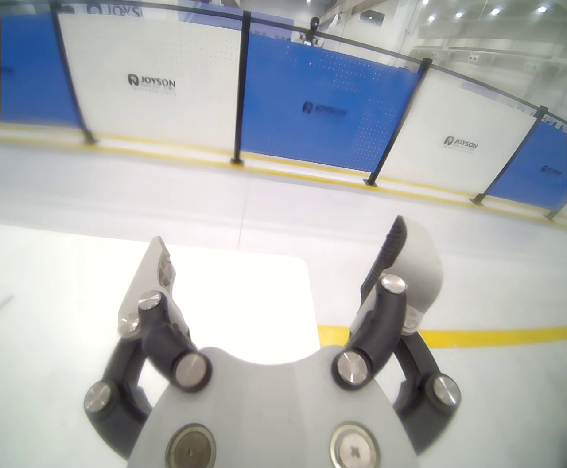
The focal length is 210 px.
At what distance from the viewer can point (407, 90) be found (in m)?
1.734

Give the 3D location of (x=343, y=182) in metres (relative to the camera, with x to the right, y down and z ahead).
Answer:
(0.658, -0.433, 2.101)

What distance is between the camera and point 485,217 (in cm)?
211.9

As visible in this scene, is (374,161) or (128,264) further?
(374,161)

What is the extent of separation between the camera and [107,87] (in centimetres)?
175.3

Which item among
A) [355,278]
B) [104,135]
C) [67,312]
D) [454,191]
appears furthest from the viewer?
[454,191]

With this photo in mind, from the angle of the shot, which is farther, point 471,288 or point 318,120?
point 318,120

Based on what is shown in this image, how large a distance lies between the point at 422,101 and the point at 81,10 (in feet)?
9.377

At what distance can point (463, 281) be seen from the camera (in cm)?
141.9

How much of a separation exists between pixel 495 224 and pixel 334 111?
203.4 cm

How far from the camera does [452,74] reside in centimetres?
165.8

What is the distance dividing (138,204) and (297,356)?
155.7 centimetres

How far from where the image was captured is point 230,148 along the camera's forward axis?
6.853ft

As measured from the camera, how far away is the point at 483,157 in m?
2.122

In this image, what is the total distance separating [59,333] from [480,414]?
61.46 inches

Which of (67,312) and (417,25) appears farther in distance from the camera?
(417,25)

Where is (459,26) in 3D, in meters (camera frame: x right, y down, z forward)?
(1.605, -1.749, 1.637)

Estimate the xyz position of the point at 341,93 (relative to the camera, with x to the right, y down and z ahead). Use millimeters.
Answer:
(549, -1125, 1759)

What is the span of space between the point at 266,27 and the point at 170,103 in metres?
1.009

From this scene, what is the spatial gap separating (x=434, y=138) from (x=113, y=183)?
9.461 feet

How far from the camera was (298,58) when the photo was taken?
1.605m

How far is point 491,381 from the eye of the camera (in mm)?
968

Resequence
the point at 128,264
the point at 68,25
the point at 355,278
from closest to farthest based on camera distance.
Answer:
the point at 128,264, the point at 355,278, the point at 68,25
